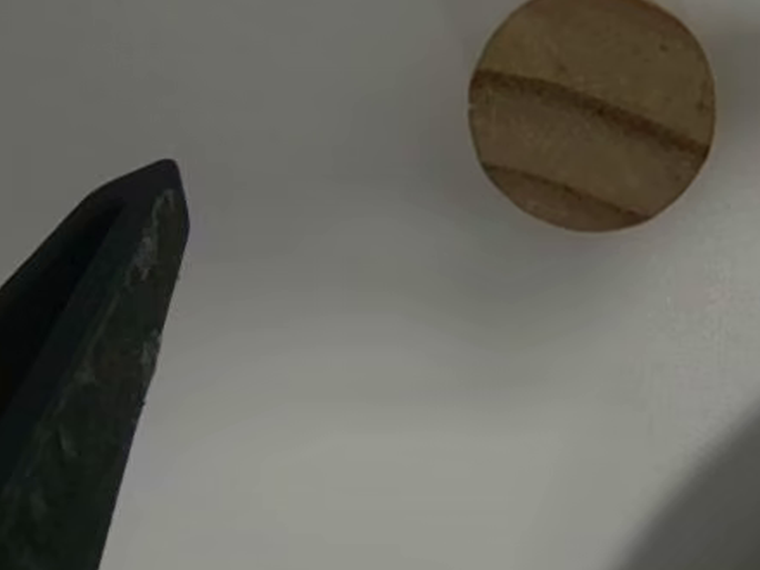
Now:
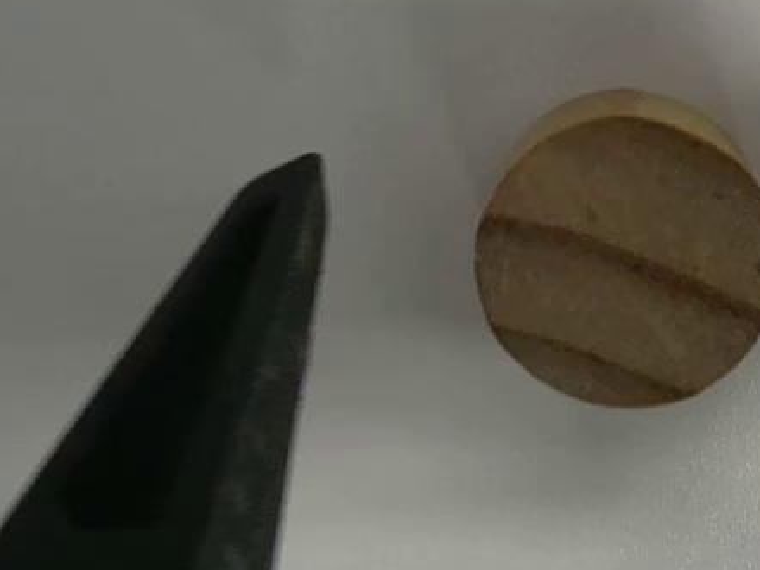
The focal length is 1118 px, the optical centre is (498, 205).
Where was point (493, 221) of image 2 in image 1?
[481, 76]
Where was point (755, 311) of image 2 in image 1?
[697, 145]
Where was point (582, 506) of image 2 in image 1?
[563, 347]
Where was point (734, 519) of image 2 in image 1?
[694, 356]
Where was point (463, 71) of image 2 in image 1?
out of view
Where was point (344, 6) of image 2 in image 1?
out of view
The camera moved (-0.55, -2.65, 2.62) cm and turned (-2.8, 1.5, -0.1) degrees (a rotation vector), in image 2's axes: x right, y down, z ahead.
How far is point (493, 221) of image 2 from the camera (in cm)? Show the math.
In image 1: (481, 76)
Lens distortion: small
Without the rotation = (481, 76) rotated by (2.8, -1.5, 0.1) degrees = (452, 20)
Parallax in y = 20 − 221 = -201 px
Pixels from centre = 20 − 205 = -185 px
Depth = (focal length × move down − pixels from centre × move ahead) / parallax = (1118 × (-2.65) − (-185) × 2.62) / (-201) = (-2962.7 − (-484.7)) / (-201) = -2478 / (-201) = 12.3 cm
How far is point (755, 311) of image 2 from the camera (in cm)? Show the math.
In image 1: (697, 145)
Lens distortion: small
Without the rotation = (697, 145) rotated by (2.8, -1.5, 0.1) degrees = (668, 91)
Parallax in y = 91 − 311 = -220 px
Pixels from centre = 91 − 205 = -114 px
Depth = (focal length × move down − pixels from centre × move ahead) / parallax = (1118 × (-2.65) − (-114) × 2.62) / (-220) = (-2962.7 − (-298.68)) / (-220) = -2664.02 / (-220) = 12.1 cm
